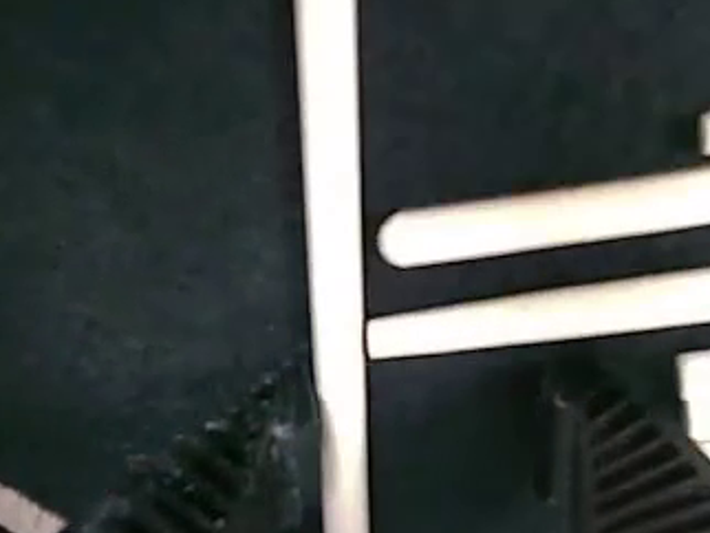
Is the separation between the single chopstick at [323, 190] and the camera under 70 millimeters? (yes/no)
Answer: No
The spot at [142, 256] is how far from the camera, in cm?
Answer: Roughly 12.7 centimeters.
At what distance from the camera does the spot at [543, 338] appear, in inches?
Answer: It's roughly 5.0 inches from the lens.
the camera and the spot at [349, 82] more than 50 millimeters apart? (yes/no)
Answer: Yes
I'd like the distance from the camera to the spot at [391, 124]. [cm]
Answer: I'd estimate 11.5 centimeters.
